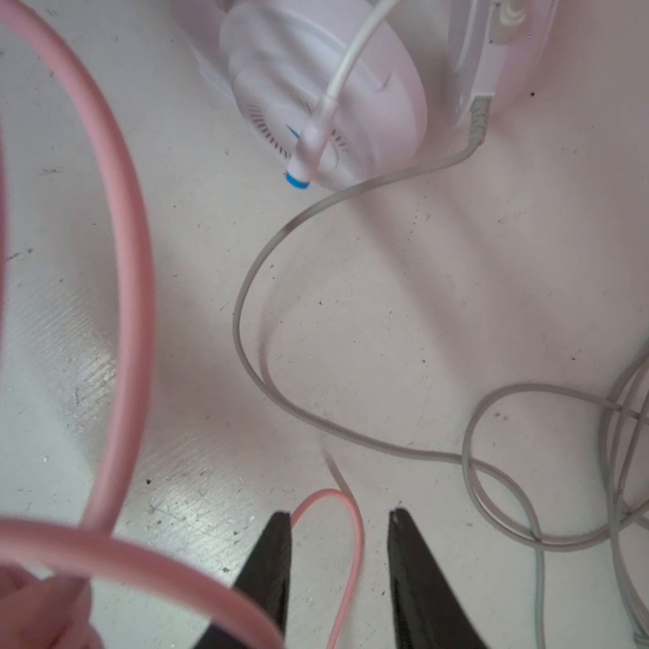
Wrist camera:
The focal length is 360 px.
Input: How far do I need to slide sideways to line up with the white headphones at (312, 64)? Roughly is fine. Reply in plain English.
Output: Just about 8 millimetres to the left.
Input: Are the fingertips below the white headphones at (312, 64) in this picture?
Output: Yes.
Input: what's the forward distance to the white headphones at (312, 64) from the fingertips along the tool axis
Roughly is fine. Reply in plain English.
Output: 96 millimetres from the fingertips.
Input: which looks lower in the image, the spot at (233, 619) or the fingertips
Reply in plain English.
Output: In the image, the spot at (233, 619) appears lower than the fingertips.
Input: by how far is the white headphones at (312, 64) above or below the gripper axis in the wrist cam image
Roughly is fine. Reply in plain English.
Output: Nudge it 107 millimetres up.
